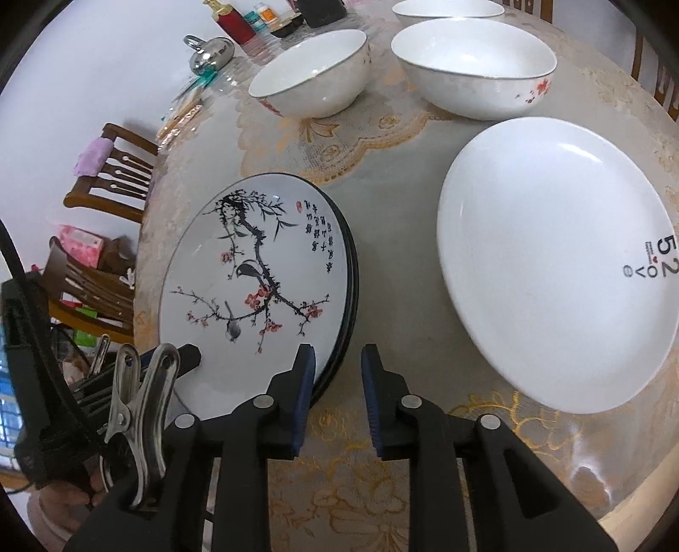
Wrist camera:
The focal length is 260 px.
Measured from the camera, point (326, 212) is 6 in away.
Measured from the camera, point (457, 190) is 5 in away.
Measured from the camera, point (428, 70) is 4 in away.
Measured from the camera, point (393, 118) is 7 in away.
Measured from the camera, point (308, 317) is 6 in away.
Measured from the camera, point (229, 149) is 11 in away.
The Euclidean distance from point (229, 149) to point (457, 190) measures 11 in.
